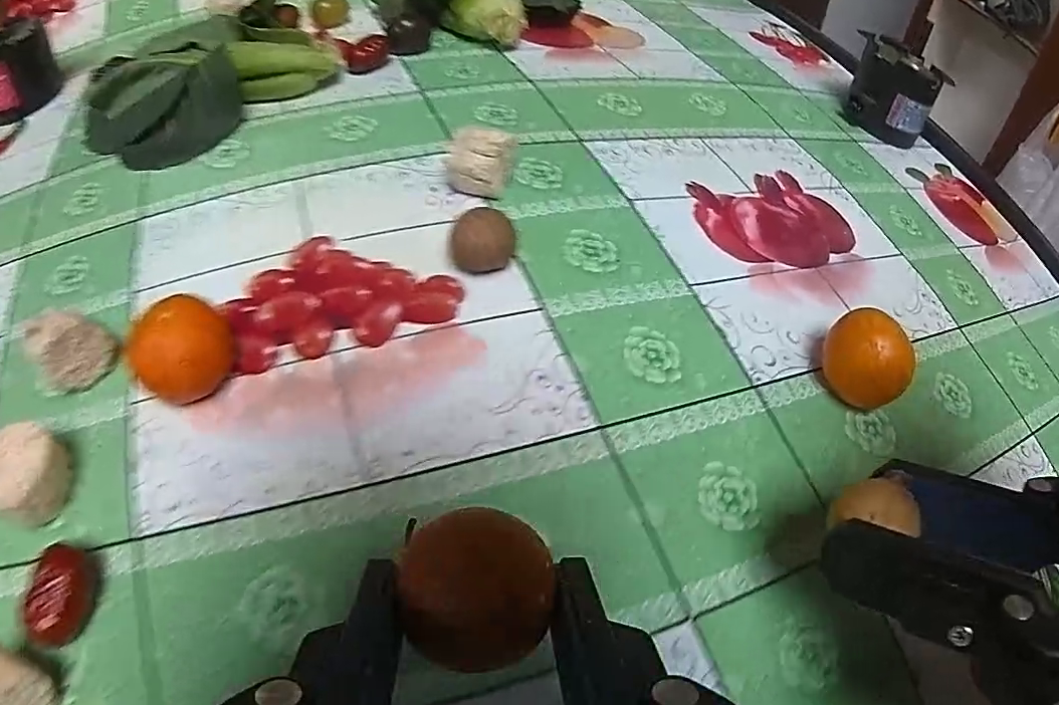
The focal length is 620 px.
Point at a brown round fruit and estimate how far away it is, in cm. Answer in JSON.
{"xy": [481, 239], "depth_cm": 19.1}
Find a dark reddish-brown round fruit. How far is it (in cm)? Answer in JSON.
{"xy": [473, 586], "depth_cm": 10.2}
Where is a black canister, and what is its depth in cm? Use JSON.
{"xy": [896, 85], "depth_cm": 27.5}
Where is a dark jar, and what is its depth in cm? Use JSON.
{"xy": [11, 66], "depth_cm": 24.6}
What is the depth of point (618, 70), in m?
0.308
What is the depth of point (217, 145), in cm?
24.5
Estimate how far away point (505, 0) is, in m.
0.290
